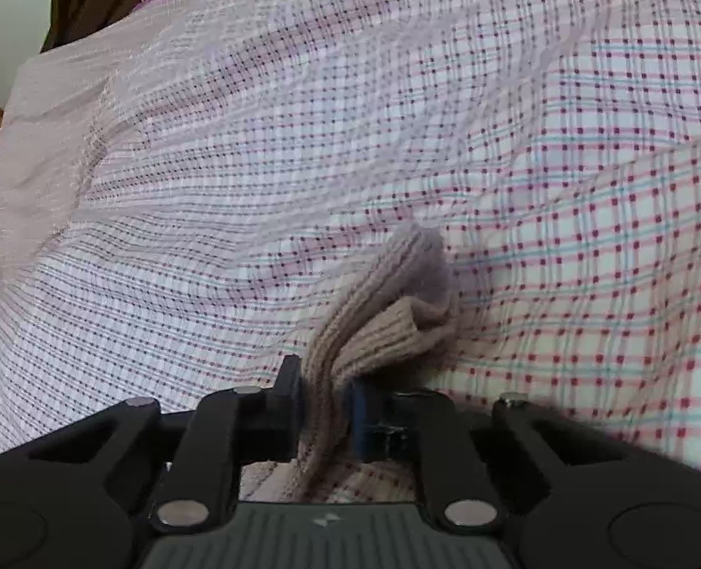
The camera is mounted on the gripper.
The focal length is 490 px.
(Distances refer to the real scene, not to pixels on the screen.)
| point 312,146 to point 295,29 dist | 0.08 metres |
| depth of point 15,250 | 0.78 metres |
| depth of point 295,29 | 0.24 metres |
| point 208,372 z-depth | 0.21 metres |
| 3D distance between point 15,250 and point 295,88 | 0.83 metres |
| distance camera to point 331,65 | 0.22 metres |
